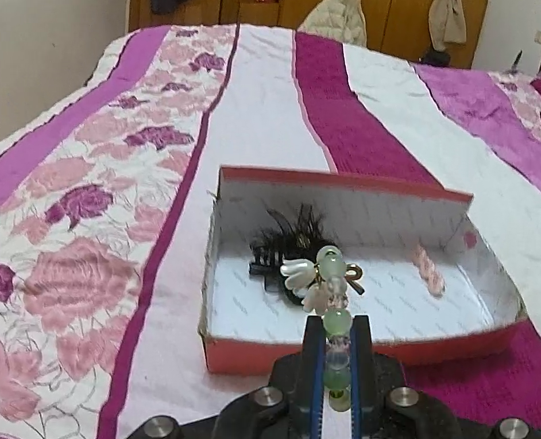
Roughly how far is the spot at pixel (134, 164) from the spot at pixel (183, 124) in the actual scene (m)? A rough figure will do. 0.18
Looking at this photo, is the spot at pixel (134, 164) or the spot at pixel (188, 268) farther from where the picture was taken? spot at pixel (134, 164)
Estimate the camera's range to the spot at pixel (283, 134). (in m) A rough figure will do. 0.64
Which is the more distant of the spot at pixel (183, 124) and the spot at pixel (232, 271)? spot at pixel (183, 124)
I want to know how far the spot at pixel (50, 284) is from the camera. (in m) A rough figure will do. 0.30
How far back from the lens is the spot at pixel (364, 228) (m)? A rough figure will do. 0.37
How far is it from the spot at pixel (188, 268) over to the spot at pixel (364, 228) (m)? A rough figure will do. 0.19
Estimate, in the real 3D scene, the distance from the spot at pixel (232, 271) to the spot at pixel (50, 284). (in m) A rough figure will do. 0.19
